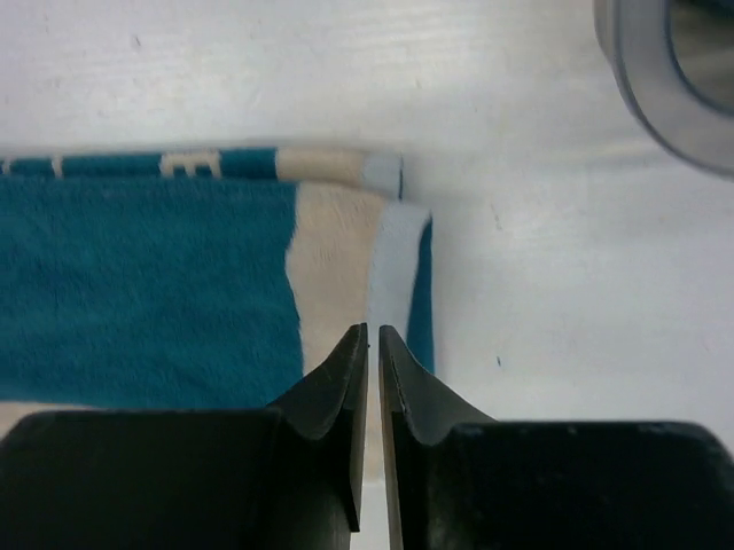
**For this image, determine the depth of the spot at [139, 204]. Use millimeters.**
The camera is 200 mm from the spot at [139, 204].

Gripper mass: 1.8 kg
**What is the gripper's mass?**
1.8 kg

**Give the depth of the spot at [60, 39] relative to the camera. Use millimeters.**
Its depth is about 192 mm.

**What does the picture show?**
A folded teal, beige and pale grey cloth lies on a white surface below a dark gripper, with part of a grey rounded object in the top right corner.

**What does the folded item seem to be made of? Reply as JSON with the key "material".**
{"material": "fabric"}

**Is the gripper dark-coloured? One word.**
Yes

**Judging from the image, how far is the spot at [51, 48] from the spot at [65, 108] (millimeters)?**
It's about 24 mm.

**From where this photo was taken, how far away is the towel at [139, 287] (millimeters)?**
About 213 mm.

